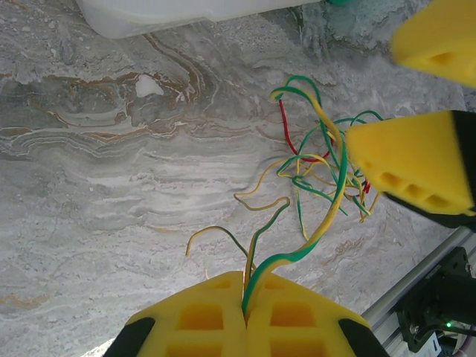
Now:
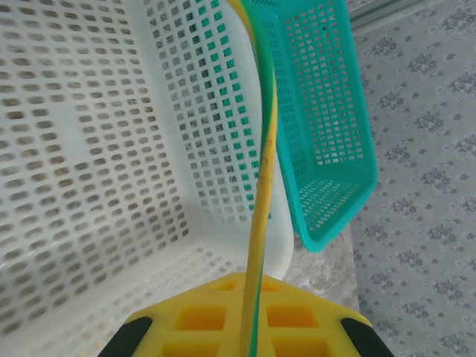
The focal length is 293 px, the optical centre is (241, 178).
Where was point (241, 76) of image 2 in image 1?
out of view
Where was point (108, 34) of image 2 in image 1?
out of view
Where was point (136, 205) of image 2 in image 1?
out of view
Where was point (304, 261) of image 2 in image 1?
[402, 81]
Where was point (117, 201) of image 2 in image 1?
out of view
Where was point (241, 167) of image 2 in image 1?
out of view
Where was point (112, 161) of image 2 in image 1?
out of view
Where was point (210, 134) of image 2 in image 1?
out of view
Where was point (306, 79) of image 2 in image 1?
out of view
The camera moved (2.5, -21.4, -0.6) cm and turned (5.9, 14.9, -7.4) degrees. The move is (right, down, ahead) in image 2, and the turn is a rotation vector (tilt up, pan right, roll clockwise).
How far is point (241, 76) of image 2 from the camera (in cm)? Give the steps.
Match in image 1: out of view, so can't triangulate
Depth ≈ 26.1 cm
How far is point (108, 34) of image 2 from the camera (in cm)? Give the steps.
Match in image 1: out of view, so can't triangulate
Depth ≈ 26.6 cm
